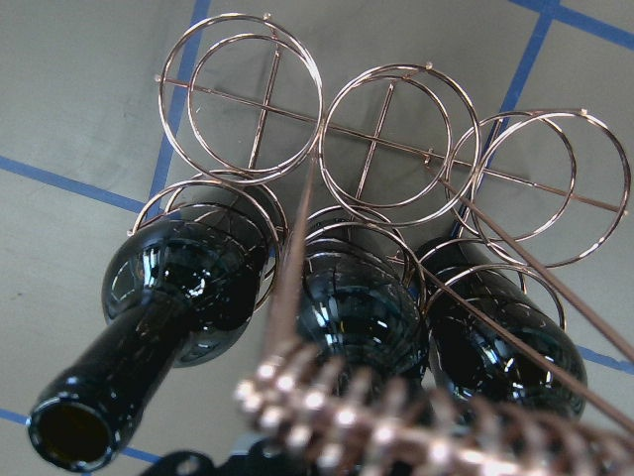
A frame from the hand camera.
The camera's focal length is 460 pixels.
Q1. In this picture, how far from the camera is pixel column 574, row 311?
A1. Depth: 39.0cm.

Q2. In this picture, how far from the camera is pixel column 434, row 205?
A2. Depth: 36.4cm.

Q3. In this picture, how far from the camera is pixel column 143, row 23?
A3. Depth: 33.3cm.

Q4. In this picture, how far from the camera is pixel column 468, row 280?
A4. Depth: 27.5cm.

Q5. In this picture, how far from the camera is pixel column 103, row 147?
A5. Depth: 35.8cm.

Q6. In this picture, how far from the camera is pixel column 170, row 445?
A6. Depth: 43.5cm.

